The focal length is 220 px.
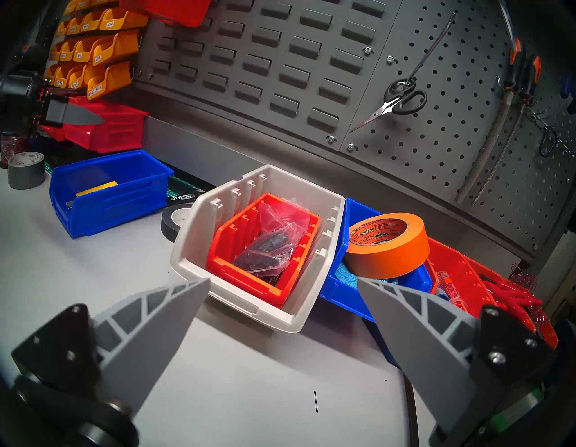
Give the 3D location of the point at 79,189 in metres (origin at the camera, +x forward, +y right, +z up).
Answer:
(0.330, -0.362, 0.058)

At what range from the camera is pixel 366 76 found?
12.70 inches

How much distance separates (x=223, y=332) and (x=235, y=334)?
0.01 m

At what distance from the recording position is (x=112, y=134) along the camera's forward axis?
369mm

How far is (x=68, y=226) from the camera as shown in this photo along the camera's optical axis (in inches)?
10.66

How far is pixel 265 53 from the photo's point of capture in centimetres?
34.9

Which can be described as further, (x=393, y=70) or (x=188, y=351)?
(x=393, y=70)

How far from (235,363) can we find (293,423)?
87mm

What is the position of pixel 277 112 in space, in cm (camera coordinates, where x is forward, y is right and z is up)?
(38.2, -1.1, 19.5)

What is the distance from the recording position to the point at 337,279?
228mm

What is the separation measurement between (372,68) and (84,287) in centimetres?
51.2

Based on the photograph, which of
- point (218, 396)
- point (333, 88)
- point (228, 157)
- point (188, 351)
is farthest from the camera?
point (228, 157)

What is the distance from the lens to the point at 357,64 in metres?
0.32

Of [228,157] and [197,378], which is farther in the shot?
[228,157]

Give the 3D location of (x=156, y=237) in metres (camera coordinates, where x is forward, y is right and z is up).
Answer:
(0.358, -0.218, -0.027)

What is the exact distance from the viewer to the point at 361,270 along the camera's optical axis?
256 mm

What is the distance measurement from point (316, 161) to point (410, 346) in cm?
36.8

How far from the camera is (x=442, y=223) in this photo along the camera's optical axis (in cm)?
37.2

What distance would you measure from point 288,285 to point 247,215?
0.354 feet

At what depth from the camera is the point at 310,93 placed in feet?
1.17

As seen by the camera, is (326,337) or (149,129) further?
(149,129)

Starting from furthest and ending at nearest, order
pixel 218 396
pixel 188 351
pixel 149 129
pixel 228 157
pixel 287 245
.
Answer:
1. pixel 149 129
2. pixel 228 157
3. pixel 287 245
4. pixel 188 351
5. pixel 218 396

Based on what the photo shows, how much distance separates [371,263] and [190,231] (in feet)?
0.66
